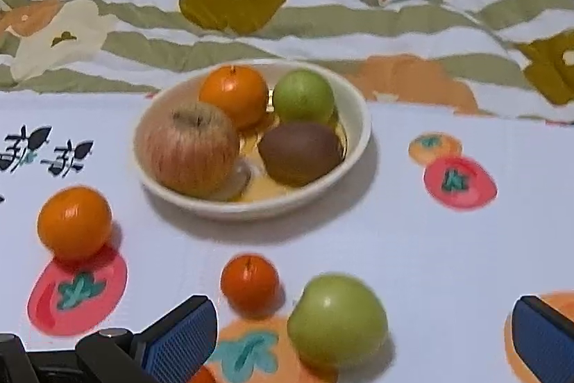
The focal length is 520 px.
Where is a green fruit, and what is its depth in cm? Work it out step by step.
Position in the image: (339, 322)
Opposite edges: (316, 366), (361, 282)
Span in pixels = √((361 − 316)² + (366 − 282)²) = 95 px
Actual span ≈ 5.4 cm
Distance from the camera = focal length × actual span / span in pixels = 520 × 5.4 / 95 = 29.6 cm
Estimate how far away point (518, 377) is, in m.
0.290
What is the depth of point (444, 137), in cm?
45.7
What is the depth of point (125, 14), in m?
1.003
